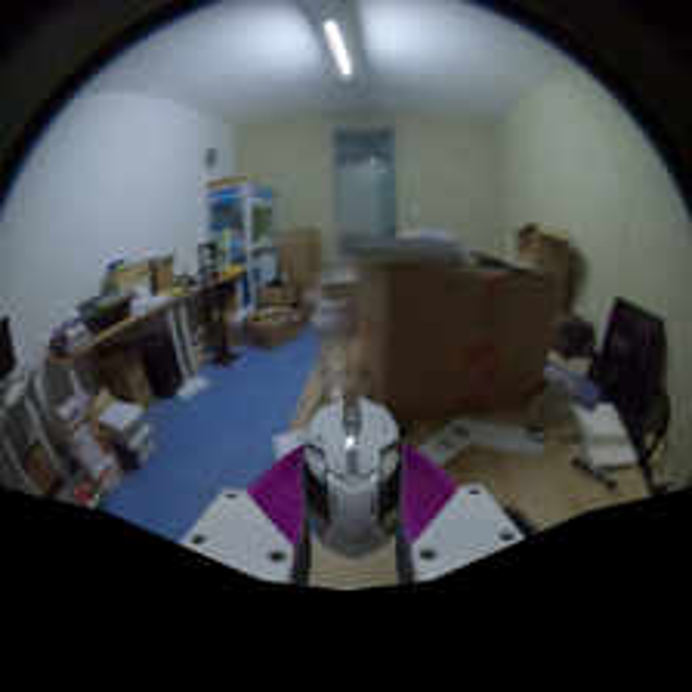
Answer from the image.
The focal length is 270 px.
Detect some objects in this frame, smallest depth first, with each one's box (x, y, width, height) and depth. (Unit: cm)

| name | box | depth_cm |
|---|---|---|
| wooden desk | [290, 371, 359, 216] | 31.4 |
| large cardboard box | [355, 263, 204, 157] | 46.6 |
| white paper sheet | [272, 429, 34, 31] | 48.8 |
| large cardboard box | [96, 346, 58, 65] | 146.5 |
| large cardboard box | [516, 222, 56, 84] | 162.2 |
| large cardboard box | [148, 256, 28, 37] | 191.4 |
| wooden desk | [43, 269, 201, 123] | 196.1 |
| white paper sheet | [176, 377, 34, 22] | 205.7 |
| large cardboard box | [244, 309, 56, 40] | 259.5 |
| white shelving unit | [207, 182, 71, 136] | 286.6 |
| large cardboard box | [256, 281, 41, 25] | 307.2 |
| large cardboard box | [275, 229, 46, 55] | 312.1 |

